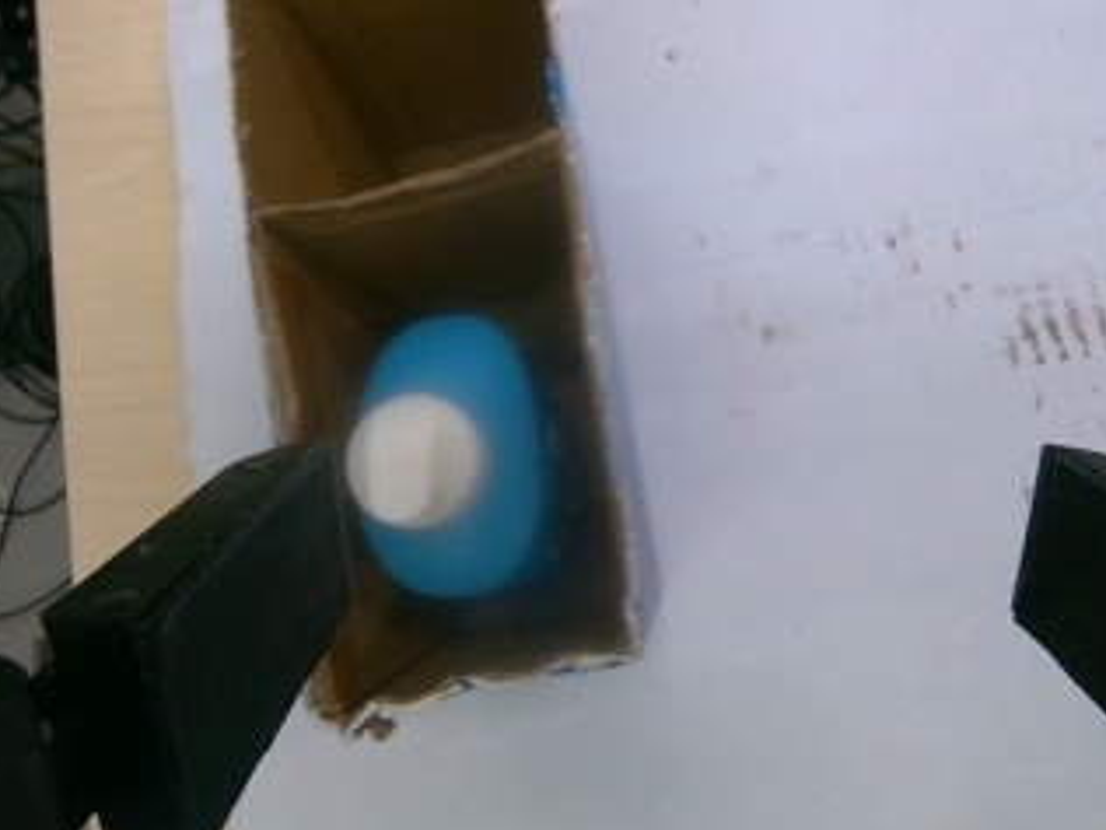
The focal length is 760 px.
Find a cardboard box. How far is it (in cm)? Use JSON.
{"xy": [348, 113], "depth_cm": 32.7}
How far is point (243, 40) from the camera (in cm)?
23.7
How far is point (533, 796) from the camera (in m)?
0.37
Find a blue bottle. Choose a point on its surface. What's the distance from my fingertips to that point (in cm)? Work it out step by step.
Where the fingertips would meet: at (667, 471), depth: about 11.4 cm
Blue bottle: at (449, 478), depth: about 17.9 cm
Ahead = object depth - fingertip depth = 17.9 - 11.4 = 6.5 cm
Right of the fingertips: about -4.6 cm
Down from the fingertips: about 0.6 cm
Straight-line distance = sqrt(ahead^2 + right^2 + down^2) = sqrt(6.5^2 + (-4.6)^2 + 0.6^2) = 8.0 cm
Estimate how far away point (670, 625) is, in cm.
36.7
